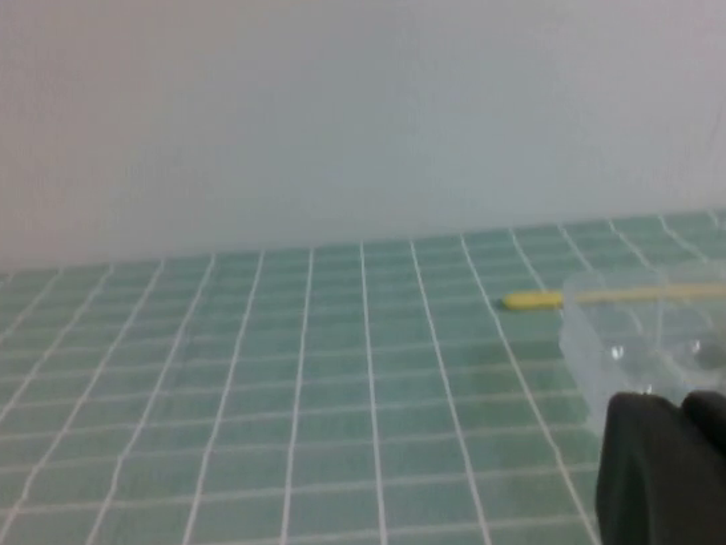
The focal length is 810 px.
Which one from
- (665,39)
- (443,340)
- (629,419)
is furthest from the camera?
(665,39)

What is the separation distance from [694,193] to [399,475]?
1.520ft

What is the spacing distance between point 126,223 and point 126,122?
96 mm

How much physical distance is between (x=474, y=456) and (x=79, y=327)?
35.6cm

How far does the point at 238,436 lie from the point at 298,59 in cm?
35.1

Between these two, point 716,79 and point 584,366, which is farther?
point 716,79

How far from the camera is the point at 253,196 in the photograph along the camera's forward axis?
74.1 centimetres

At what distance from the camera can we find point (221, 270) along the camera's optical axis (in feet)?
2.382

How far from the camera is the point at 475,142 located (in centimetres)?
72.0

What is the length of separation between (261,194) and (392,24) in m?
0.190

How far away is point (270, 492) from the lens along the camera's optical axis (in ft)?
1.373

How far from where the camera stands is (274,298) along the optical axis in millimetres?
655

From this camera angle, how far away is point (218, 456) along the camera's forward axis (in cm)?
45.3

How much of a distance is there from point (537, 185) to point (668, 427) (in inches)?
25.79

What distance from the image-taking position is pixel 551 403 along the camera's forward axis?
466 millimetres

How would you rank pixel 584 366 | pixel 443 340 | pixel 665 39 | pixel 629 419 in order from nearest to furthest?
pixel 629 419, pixel 584 366, pixel 443 340, pixel 665 39

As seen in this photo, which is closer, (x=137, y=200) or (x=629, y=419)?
(x=629, y=419)

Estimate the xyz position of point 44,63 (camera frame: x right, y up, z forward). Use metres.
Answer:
(-0.267, 0.176, 0.688)

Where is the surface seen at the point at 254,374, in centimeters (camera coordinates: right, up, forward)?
(-7.2, -6.8, 53.8)

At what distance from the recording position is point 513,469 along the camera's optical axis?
41.3cm

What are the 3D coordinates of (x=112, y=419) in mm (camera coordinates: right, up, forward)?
(-155, -91, 504)

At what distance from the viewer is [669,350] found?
1.653 feet

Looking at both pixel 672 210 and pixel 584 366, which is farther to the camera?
pixel 672 210
